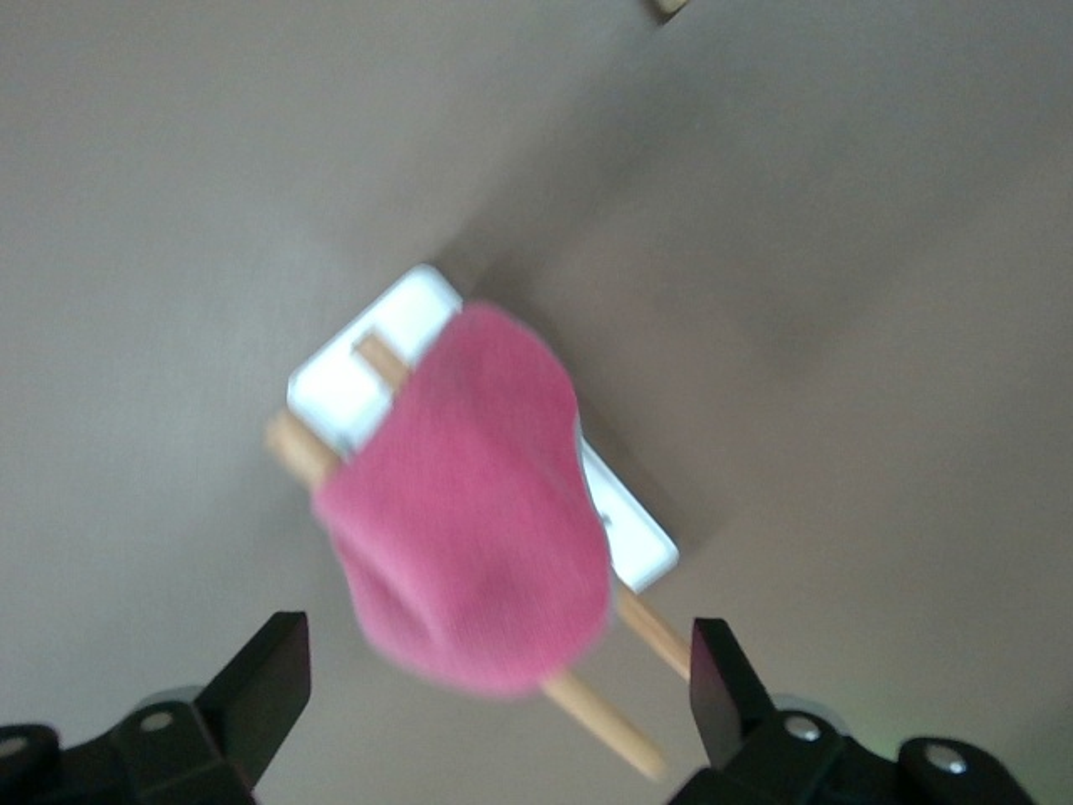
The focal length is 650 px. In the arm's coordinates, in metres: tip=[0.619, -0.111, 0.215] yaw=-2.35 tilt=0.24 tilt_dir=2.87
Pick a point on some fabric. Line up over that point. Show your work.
Fabric: pixel (463, 524)
Where the gripper would land: (486, 506)
Error right in the image: about -0.009 m
Error up in the image: about -0.006 m
Image right, in the arm's axes = (cos(yaw), sin(yaw)) = (cos(-2.35), sin(-2.35)) = (-0.703, -0.711)
Image up, in the arm's axes = (-sin(yaw), cos(yaw)) = (0.711, -0.703)
Move = error right * image right + error up * image up = -0.009 * (-0.703, -0.711) + (-0.006) * (0.711, -0.703) = (0.002, 0.011) m
Goal = tip + move = (0.619, -0.111) + (0.002, 0.011) = (0.621, -0.100) m
Distance to move = sqrt(0.002^2 + 0.011^2) = 0.011 m
Lined up before the move (within 0.02 m)? 0.011 < 0.02, so yes
